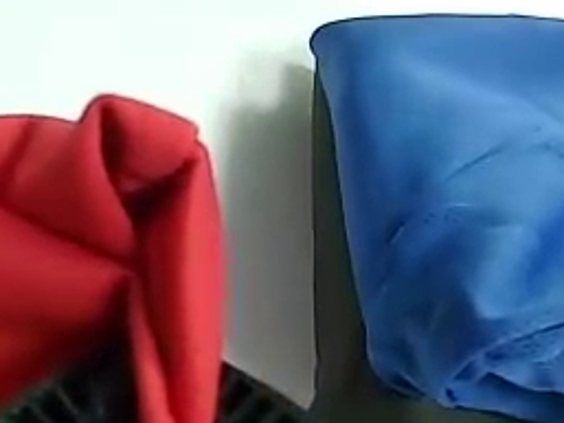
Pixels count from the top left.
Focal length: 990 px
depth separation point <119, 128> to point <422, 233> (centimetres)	6.7
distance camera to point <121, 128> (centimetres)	13.3
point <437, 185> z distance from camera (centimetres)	20.9
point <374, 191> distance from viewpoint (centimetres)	21.5
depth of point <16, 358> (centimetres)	14.1
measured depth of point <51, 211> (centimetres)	13.7
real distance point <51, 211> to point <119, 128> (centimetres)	1.6
